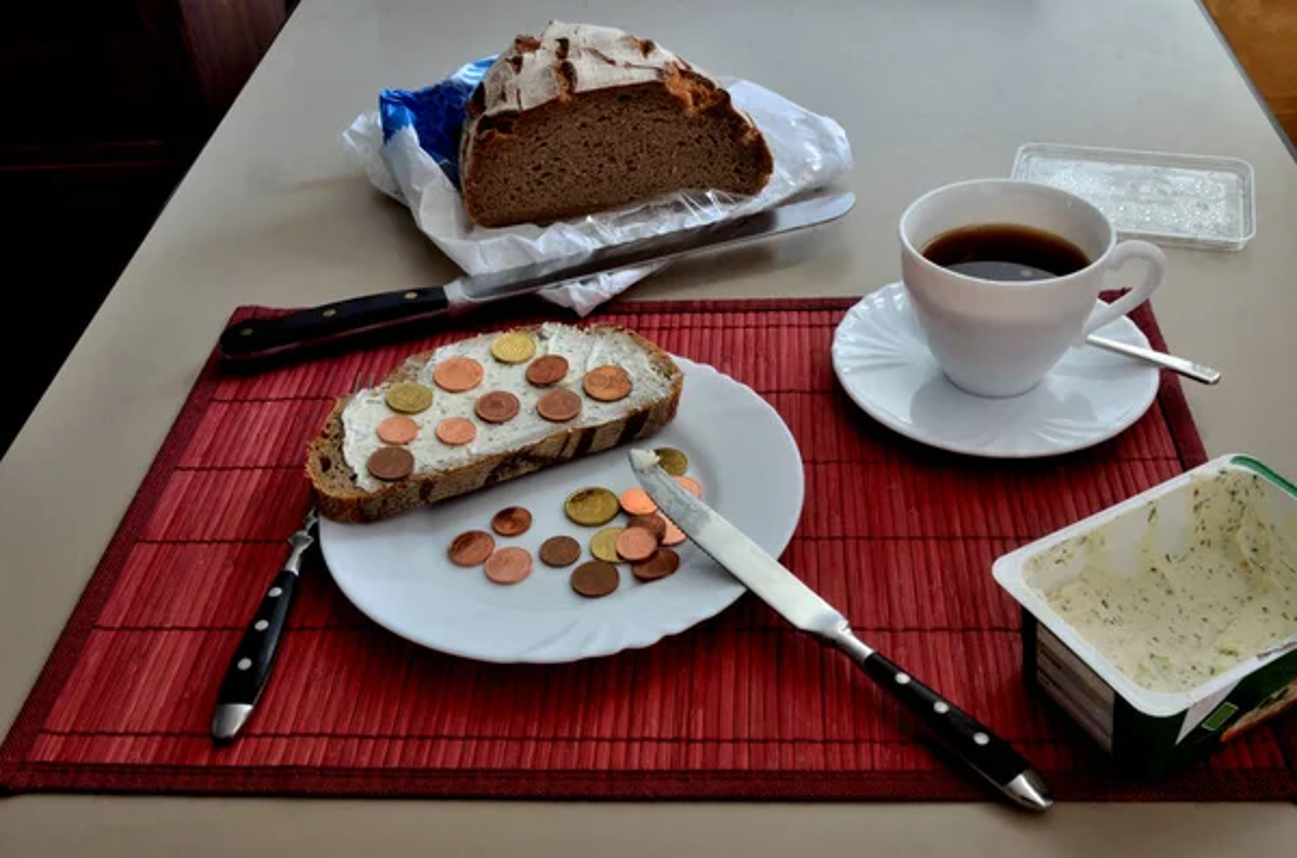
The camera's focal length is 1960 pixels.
Operator: How long is the knife with black handle at [511, 282] at its longest point?
Robot: 12.6 inches
Operator: wondering how long the white plate at [545, 599] is
Robot: 7.5 inches
Operator: In the real world, how long is the slice of bread at [489, 441]?
Robot: 6.6 inches
